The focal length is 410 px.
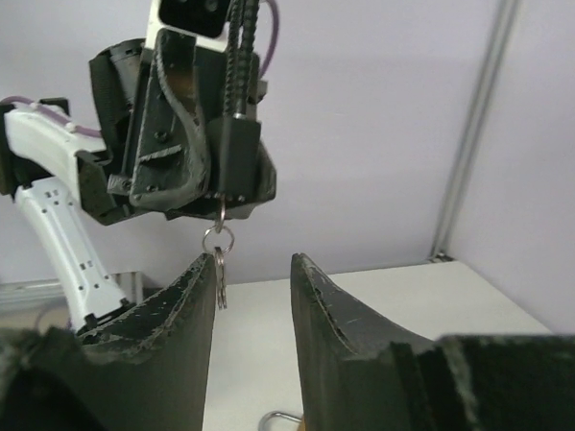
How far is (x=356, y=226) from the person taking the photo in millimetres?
971

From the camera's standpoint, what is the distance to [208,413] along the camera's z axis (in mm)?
558

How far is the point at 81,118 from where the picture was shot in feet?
2.186

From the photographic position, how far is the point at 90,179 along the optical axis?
336mm

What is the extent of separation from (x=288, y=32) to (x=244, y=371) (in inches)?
22.51

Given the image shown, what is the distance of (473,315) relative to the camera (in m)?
0.823

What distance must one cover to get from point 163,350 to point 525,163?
91.1 cm

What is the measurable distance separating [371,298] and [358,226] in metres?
0.194

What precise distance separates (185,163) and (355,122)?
708 mm

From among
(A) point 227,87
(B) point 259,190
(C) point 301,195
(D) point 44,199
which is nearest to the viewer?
(B) point 259,190

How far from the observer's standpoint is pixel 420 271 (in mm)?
948

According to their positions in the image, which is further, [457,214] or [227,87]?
[457,214]

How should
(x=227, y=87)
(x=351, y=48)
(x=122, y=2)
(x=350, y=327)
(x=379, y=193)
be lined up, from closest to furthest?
1. (x=350, y=327)
2. (x=227, y=87)
3. (x=122, y=2)
4. (x=351, y=48)
5. (x=379, y=193)

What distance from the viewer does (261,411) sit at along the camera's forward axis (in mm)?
573

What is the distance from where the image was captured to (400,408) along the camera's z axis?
51 millimetres

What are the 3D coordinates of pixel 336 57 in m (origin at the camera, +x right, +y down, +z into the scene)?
(0.089, -0.294, 0.772)

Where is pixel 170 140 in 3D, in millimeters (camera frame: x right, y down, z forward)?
(-62, -40, 215)

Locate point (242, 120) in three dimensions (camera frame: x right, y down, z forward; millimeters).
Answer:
(-18, -37, 159)

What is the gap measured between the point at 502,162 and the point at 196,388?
918mm

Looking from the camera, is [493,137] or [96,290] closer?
[96,290]

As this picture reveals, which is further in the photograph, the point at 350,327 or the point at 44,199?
the point at 44,199

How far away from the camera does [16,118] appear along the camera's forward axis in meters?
0.436

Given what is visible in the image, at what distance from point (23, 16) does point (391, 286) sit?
0.813 m
